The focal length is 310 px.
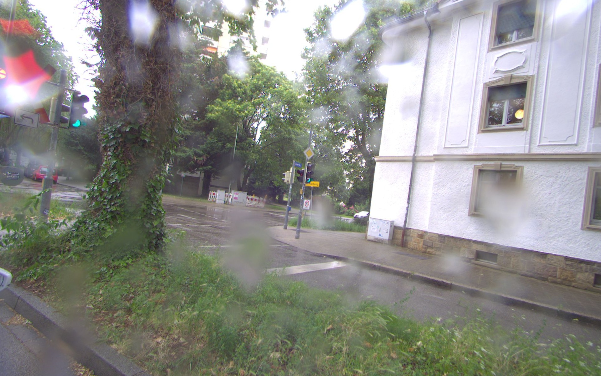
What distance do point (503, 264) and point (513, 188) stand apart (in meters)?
2.68

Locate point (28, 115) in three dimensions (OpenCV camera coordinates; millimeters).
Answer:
(-5682, -1611, 6412)

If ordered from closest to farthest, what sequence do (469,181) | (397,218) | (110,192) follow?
1. (469,181)
2. (397,218)
3. (110,192)

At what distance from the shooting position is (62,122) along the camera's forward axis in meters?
6.86

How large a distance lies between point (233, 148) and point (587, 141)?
28786 millimetres

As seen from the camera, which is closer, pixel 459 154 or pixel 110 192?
pixel 459 154

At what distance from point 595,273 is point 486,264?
9.11ft

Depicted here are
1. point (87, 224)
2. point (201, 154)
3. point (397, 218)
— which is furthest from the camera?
point (201, 154)

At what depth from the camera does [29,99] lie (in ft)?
21.0

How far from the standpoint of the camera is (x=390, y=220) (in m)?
14.1

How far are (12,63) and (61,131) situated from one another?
1.40m

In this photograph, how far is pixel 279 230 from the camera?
614 inches

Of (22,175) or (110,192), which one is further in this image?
(110,192)

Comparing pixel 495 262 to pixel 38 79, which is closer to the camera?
pixel 38 79

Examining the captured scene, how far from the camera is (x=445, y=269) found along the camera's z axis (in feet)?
30.9

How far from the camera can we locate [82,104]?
23.1 ft

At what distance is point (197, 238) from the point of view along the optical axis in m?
9.35

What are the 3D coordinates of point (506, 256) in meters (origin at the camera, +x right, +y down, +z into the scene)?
(6.90, 1.94, 10.41)

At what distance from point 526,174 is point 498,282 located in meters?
4.02

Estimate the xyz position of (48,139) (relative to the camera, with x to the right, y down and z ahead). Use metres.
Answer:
(-5.50, -1.18, 6.70)

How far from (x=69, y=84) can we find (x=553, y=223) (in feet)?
44.7

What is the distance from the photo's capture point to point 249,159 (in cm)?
3404

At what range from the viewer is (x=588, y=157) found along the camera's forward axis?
361 inches
